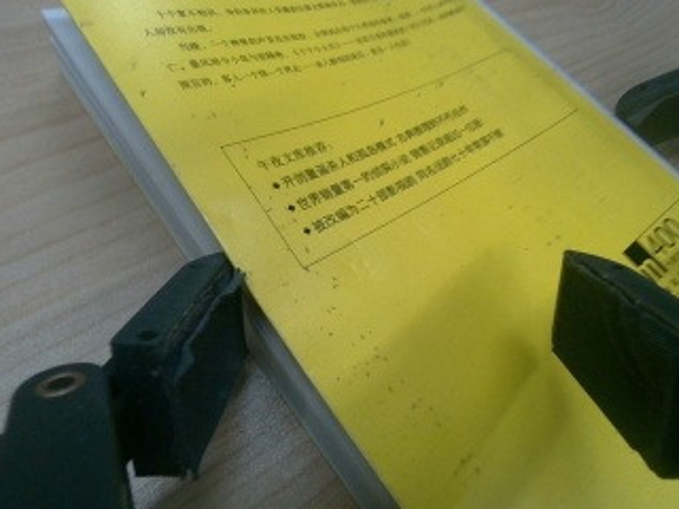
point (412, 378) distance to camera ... 8.8 cm
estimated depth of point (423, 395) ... 8.7 cm
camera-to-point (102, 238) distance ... 12.3 cm
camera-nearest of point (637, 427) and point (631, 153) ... Point (637, 427)
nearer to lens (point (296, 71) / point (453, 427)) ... Point (453, 427)
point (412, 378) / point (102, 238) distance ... 8.8 cm
